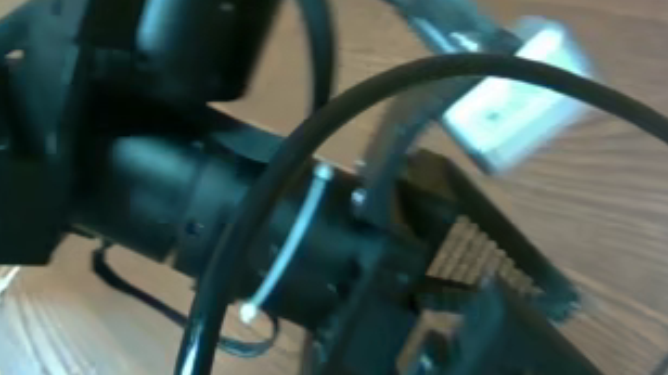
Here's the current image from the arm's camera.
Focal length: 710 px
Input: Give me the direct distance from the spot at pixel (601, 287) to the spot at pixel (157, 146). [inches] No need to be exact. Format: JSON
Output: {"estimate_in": 15}
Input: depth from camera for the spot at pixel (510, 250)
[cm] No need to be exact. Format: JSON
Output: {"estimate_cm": 30}
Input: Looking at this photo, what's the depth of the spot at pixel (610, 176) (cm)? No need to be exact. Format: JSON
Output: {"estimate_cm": 56}
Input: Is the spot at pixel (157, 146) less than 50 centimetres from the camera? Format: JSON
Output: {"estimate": true}
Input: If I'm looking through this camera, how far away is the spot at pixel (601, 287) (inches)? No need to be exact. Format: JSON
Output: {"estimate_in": 21}
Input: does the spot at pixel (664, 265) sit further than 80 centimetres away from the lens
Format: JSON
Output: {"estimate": false}
